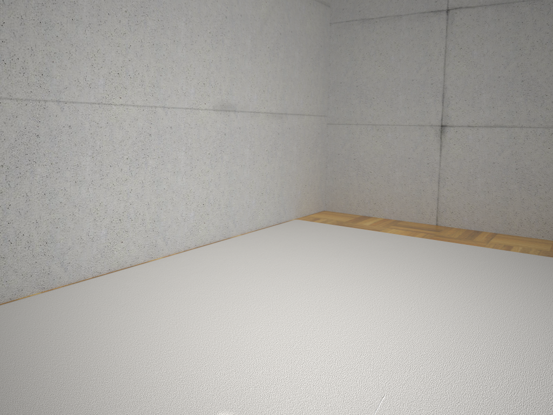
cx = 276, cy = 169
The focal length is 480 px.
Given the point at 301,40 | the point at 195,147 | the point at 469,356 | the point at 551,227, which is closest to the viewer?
the point at 469,356

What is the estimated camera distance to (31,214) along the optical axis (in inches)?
114

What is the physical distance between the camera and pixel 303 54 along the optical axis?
537cm

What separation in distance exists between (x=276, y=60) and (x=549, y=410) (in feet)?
12.7

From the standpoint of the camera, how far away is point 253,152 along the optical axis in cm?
471

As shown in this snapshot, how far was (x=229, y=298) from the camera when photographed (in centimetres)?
293

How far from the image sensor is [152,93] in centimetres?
360

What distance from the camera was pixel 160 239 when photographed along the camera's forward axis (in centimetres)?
377

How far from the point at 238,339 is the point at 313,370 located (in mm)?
456

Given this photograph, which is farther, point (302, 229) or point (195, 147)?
point (302, 229)

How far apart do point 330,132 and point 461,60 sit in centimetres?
171

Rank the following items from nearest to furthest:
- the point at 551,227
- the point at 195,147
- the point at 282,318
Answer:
the point at 282,318 < the point at 195,147 < the point at 551,227

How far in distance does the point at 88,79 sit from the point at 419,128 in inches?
140

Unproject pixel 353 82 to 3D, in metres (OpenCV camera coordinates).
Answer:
(0.92, -1.03, 5.69)

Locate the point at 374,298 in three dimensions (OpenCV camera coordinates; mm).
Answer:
(612, 806, 2979)

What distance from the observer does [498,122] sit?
15.9 ft

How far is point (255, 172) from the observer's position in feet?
15.6

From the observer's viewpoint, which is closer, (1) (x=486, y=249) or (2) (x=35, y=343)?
(2) (x=35, y=343)

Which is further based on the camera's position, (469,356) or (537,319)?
(537,319)

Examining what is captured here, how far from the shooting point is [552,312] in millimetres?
2808

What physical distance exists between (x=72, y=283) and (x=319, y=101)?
3.55 m

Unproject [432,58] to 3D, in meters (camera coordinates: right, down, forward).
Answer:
(1.69, -1.20, 5.16)

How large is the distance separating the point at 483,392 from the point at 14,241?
8.49 ft
